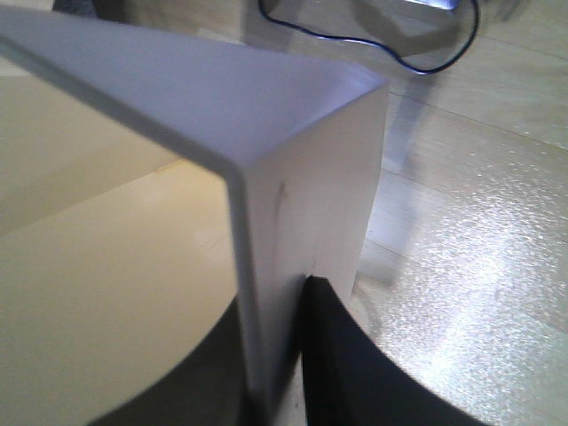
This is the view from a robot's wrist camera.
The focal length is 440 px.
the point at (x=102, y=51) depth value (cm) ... 10.6
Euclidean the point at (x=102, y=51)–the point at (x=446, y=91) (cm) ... 70.0
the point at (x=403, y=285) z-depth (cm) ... 72.9
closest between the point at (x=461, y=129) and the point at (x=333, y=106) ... point at (x=333, y=106)
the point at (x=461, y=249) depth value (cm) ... 69.4
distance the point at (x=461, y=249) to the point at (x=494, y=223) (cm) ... 6.4
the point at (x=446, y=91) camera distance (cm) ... 72.2
